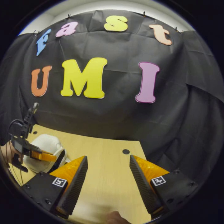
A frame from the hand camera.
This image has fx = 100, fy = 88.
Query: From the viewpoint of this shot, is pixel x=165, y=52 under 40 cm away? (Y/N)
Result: N.
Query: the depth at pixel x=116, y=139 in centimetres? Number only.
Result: 83.9
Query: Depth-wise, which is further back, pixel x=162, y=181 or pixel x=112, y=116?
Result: pixel x=112, y=116
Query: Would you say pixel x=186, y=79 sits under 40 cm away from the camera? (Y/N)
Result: N.
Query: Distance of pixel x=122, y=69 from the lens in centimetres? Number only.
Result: 64.5
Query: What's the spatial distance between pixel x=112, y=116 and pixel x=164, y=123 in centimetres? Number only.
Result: 43.9
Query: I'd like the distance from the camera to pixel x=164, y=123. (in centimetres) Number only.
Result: 78.0
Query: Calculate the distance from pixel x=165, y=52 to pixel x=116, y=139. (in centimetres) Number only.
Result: 90.4
